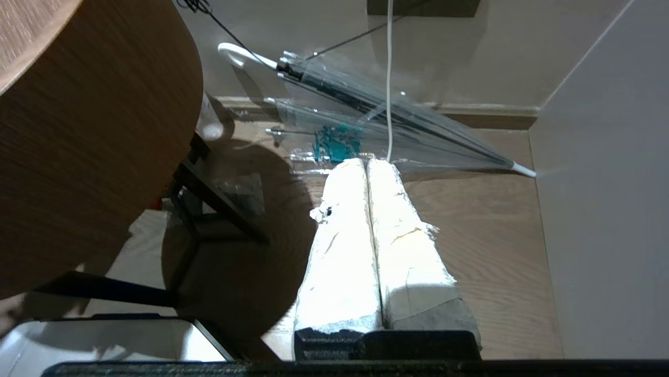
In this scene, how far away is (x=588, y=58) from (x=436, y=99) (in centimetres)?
28.5

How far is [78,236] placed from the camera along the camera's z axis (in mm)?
270

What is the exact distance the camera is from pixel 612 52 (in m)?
0.537

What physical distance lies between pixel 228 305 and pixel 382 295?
692 millimetres

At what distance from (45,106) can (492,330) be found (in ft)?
2.457

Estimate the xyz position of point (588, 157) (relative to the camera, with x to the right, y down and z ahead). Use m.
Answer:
(0.446, -0.060, 0.584)

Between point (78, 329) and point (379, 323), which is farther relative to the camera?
point (78, 329)

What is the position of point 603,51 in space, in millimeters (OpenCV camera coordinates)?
(454, -237, 559)

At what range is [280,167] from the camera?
0.804 metres

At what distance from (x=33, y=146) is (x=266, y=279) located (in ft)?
1.808

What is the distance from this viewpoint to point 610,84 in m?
0.538

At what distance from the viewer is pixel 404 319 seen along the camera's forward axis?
0.071 metres

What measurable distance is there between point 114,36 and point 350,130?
49.8 centimetres

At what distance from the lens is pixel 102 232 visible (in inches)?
11.25

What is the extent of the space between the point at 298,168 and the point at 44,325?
1.709ft

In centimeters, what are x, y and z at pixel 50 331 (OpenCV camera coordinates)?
(-38.4, 18.8, 45.1)

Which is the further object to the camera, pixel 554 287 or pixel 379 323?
pixel 554 287

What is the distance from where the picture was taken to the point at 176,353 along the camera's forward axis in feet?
1.414

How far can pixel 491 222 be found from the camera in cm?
74.1

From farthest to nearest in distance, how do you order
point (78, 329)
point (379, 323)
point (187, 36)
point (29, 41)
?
point (78, 329) > point (187, 36) > point (29, 41) > point (379, 323)

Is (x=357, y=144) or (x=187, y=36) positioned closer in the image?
(x=187, y=36)

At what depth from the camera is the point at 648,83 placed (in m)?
0.465

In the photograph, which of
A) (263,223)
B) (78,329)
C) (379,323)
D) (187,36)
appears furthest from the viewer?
(263,223)
